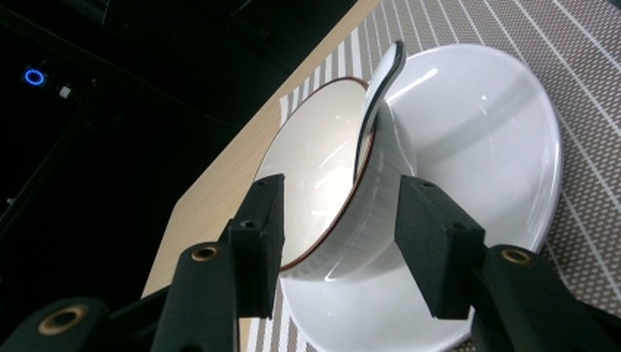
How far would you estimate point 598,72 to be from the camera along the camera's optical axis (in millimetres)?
142

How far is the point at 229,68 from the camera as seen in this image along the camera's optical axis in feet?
4.905

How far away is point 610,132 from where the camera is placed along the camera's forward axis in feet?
0.423

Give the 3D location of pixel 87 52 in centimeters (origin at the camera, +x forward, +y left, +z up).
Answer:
(130.7, 92.2, 51.2)

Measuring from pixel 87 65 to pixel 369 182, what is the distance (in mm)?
1595

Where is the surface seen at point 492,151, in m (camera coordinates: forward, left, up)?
(0.160, -0.092, 0.012)

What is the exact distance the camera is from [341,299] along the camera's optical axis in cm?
19.8

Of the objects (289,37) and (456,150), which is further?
(289,37)

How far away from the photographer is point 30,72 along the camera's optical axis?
1.218m

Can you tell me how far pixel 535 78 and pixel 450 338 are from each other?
12.2 cm

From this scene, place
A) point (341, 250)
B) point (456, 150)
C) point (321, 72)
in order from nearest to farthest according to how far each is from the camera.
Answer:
point (341, 250)
point (456, 150)
point (321, 72)

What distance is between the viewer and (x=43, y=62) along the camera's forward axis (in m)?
1.259

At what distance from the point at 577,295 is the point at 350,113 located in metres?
0.135

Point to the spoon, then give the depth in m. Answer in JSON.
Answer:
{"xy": [377, 88], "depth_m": 0.119}

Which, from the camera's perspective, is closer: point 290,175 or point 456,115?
point 456,115

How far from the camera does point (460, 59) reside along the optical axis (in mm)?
191

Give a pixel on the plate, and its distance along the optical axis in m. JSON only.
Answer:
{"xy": [484, 132], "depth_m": 0.168}

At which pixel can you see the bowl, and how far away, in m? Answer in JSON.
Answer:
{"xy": [315, 167], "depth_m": 0.220}

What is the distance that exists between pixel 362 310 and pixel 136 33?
5.104ft

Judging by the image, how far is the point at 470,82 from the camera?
18.3 centimetres
